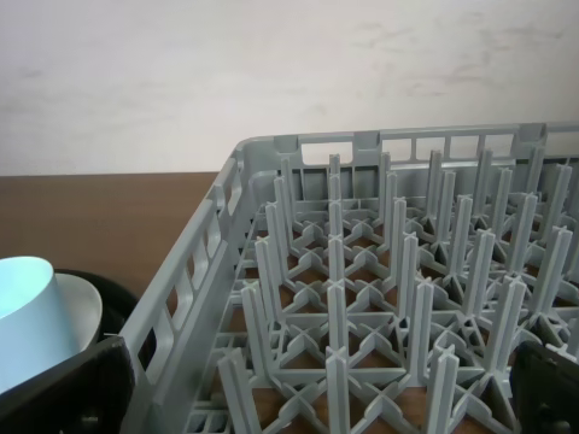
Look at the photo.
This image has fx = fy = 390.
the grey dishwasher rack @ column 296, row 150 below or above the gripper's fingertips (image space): above
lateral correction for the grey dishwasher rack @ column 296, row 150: left
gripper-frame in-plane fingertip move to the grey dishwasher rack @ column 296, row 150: left: 2.7 cm and down: 5.2 cm
